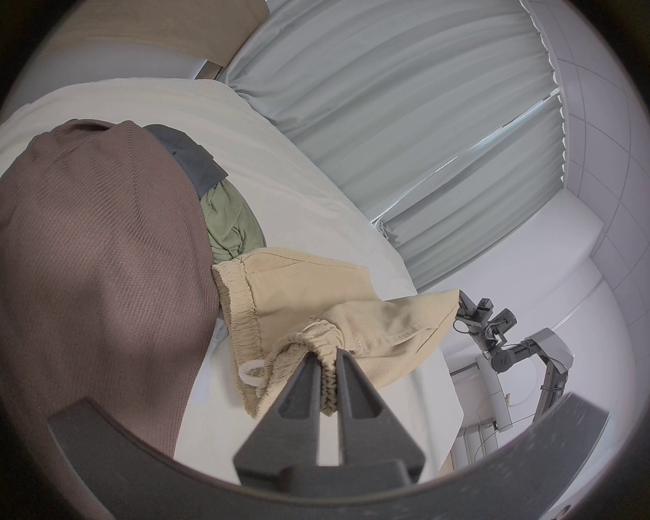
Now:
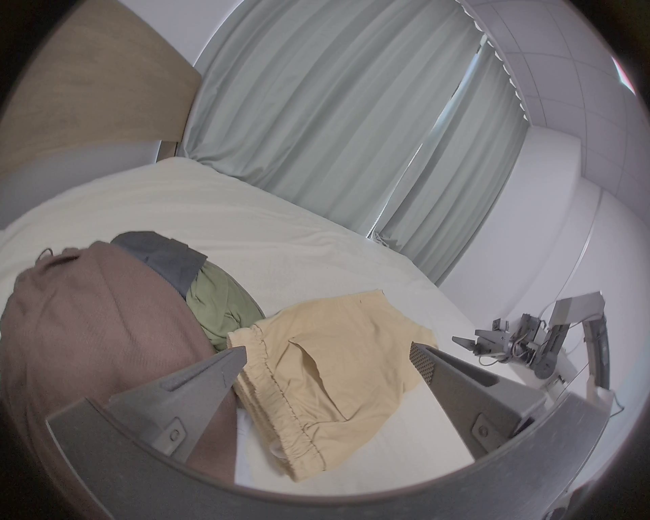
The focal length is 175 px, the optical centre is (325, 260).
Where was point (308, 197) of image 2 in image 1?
[330, 163]
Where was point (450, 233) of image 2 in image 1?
[448, 250]
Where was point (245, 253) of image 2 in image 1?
[261, 187]
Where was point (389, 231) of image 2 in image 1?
[394, 225]
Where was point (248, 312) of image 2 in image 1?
[254, 235]
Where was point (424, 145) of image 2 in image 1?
[458, 158]
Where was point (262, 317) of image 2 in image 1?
[264, 245]
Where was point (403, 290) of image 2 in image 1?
[388, 280]
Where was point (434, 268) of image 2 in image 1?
[421, 275]
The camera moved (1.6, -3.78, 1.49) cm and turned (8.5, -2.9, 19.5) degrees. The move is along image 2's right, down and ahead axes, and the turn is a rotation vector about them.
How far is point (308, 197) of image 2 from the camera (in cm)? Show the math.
Match in image 1: (330, 163)
Lens distortion: too large to triangulate
Estimated depth: about 112.0 cm
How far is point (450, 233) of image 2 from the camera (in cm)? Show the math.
Match in image 1: (448, 250)
Lens distortion: too large to triangulate
Estimated depth: about 157.3 cm
